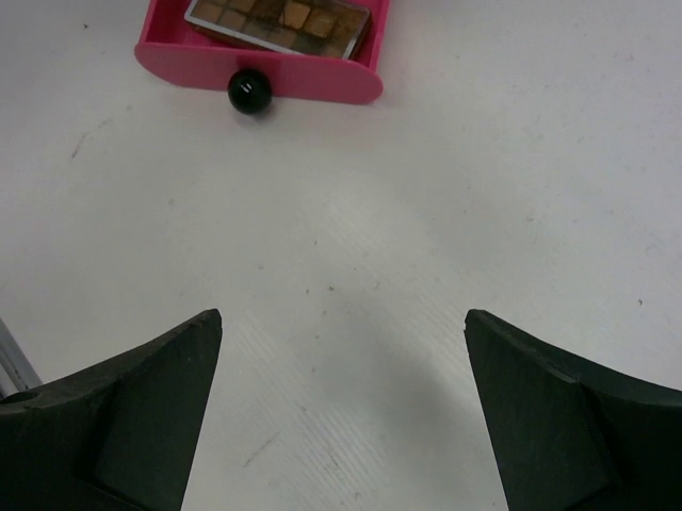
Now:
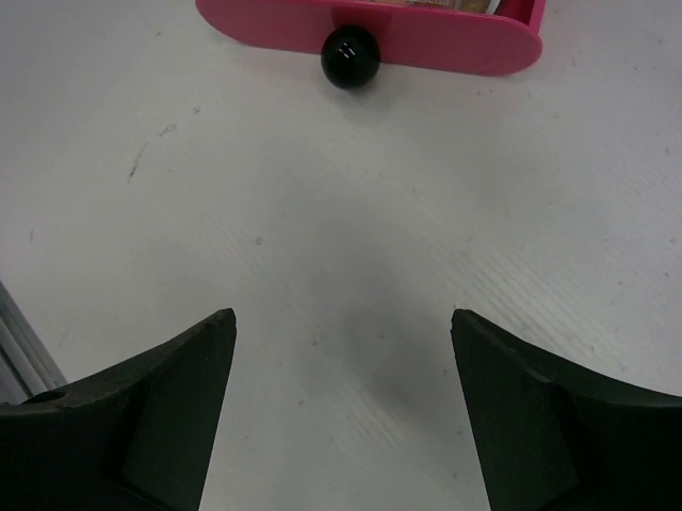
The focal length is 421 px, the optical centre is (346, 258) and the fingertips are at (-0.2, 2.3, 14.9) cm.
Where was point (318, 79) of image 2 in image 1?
[227, 109]
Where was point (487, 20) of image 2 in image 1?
[343, 64]
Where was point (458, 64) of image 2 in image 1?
[329, 96]
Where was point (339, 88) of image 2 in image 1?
[244, 114]
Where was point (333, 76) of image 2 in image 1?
[237, 105]
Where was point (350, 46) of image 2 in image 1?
[248, 82]
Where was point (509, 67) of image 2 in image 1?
[365, 99]
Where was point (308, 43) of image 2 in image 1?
[217, 82]
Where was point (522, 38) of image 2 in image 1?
[369, 78]
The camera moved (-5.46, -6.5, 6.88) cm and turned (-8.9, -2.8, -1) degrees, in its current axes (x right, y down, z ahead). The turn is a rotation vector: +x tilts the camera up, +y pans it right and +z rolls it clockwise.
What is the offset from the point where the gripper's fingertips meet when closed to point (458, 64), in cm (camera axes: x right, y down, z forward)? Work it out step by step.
Same point in image 1: (329, 96)
Lens distortion: small
With the camera's turn undone = (329, 96) rotated by (8.9, 2.8, 1) degrees = (353, 15)
Shift in x = 353 - 458 = -105 px
Pixels from centre = 353 - 346 = 7 px
Depth = (focal length * move right - pixels from centre * move ahead) / shift = (421 * (-5.46) - 7 * 6.88) / (-105) = (-2298.66 - 48.16) / (-105) = -2346.82 / (-105) = 22.4 cm
Right of the camera ~ 6.1 cm
Down from the camera ~ -10.4 cm
Offset = (right, down, depth) - fingertips = (6.1, -10.4, 22.4) - (-0.2, 2.3, 14.9) = (6.3, -12.7, 7.5) cm
Between the fingers? no
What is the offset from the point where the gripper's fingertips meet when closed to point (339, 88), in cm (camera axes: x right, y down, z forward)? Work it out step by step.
Same point in image 1: (244, 114)
Lens distortion: small
With the camera's turn undone = (244, 114) rotated by (8.9, 2.8, 1) degrees = (263, 37)
Shift in x = 263 - 339 = -76 px
Pixels from centre = 263 - 346 = -83 px
Depth = (focal length * move right - pixels from centre * move ahead) / shift = (421 * (-5.46) - (-83) * 6.88) / (-76) = (-2298.66 - (-571.04)) / (-76) = -1727.62 / (-76) = 22.7 cm
Right of the camera = (x - centre x) * depth / focal length = (339 - 346) * 22.7 / 421 = -0.4 cm
Down from the camera = (y - centre y) * depth / focal length = (88 - 258) * 22.7 / 421 = -9.2 cm
Offset = (right, down, depth) - fingertips = (-0.4, -9.2, 22.7) - (-0.2, 2.3, 14.9) = (-0.2, -11.5, 7.8) cm
Between the fingers? no
